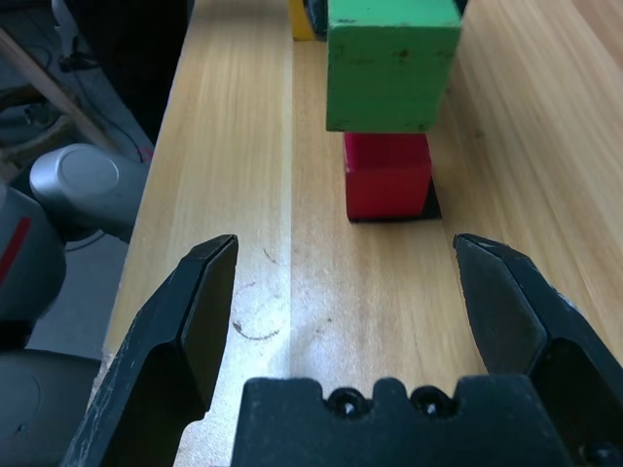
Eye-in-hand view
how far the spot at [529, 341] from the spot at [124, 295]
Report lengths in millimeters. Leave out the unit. 178
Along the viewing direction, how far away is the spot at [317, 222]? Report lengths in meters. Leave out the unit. 0.207
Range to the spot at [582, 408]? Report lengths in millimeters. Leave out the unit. 69
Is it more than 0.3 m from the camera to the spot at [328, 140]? nope
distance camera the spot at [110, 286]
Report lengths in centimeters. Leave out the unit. 102.7
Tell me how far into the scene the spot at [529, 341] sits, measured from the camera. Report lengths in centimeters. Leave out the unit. 7.9
